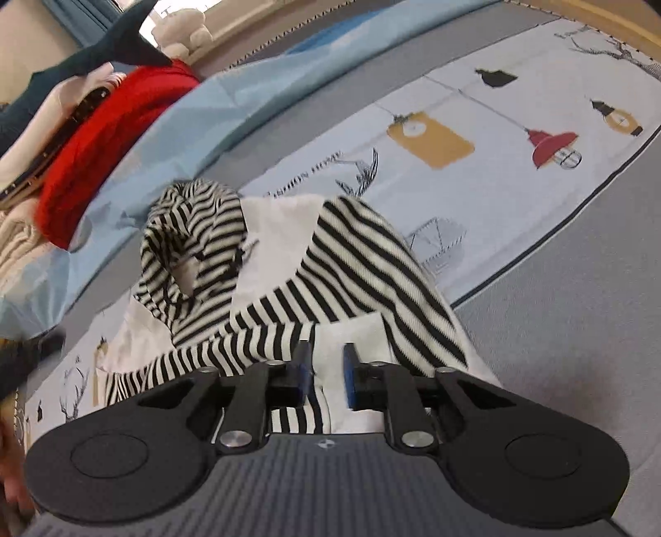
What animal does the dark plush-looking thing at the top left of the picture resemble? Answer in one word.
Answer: Shark
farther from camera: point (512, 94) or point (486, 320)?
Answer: point (512, 94)
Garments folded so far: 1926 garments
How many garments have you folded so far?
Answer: You have folded 1926 garments so far.
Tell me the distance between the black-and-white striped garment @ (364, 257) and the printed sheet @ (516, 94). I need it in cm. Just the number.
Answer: 31.4
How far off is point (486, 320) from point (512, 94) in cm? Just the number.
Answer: 31.3
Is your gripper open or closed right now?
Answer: Your gripper is open, with a gap between its two fingers.
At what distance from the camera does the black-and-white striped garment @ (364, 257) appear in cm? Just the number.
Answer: 25.3
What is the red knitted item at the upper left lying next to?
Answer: The pale blue cloth
